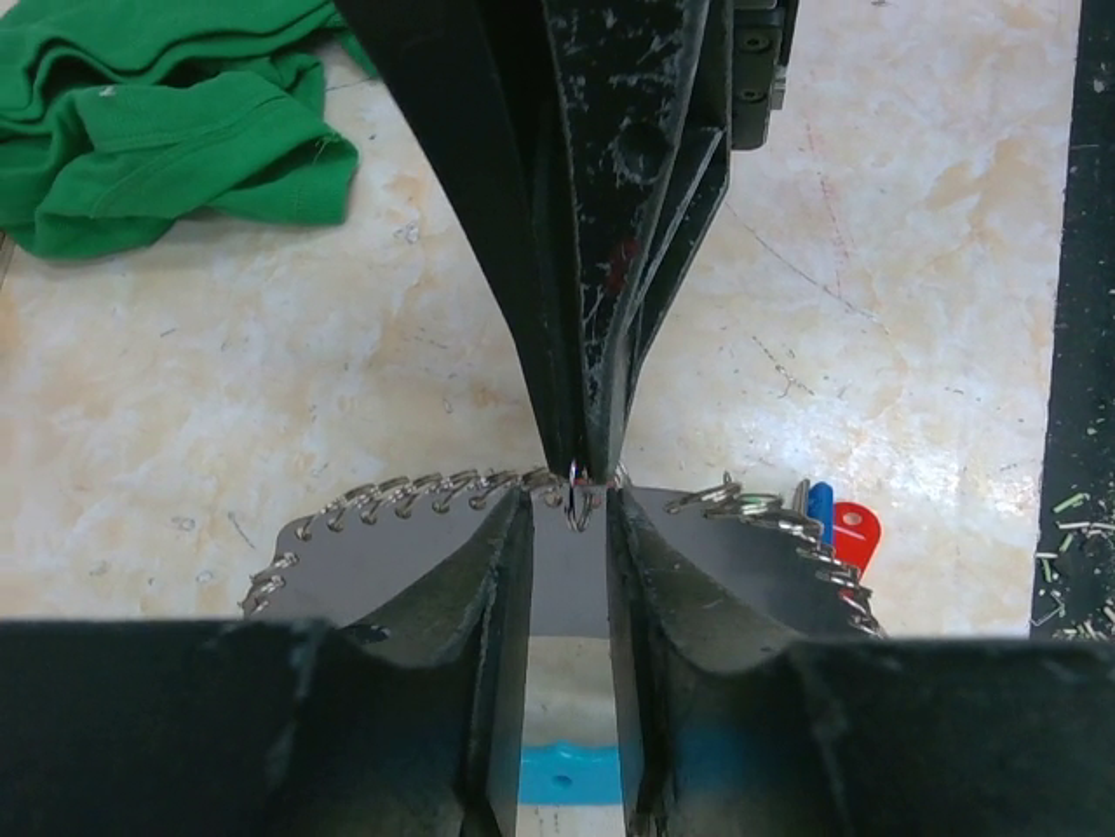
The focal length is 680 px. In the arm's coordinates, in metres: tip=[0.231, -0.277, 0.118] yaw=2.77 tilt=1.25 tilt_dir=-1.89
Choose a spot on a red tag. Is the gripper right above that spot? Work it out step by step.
Red tag: pixel (858, 530)
Where the gripper would land: (624, 579)
Offset right in the picture ≈ 0.081 m
Offset up in the picture ≈ 0.013 m
Picture right, in the arm's axes = (cos(yaw), sin(yaw)) = (cos(2.77), sin(2.77)) = (-0.932, 0.363)
Picture up, in the arm's axes = (-sin(yaw), cos(yaw)) = (-0.363, -0.932)
Move = offset right × picture right + offset up × picture up = 0.081 × (-0.932, 0.363) + 0.013 × (-0.363, -0.932) = (-0.080, 0.017) m
Target = tip + move = (0.231, -0.277) + (-0.080, 0.017) = (0.151, -0.260) m
Distance to move = √((-0.080)² + 0.017²) = 0.082 m
Lined up (within 0.02 m)? 0.082 ≥ 0.02, so no
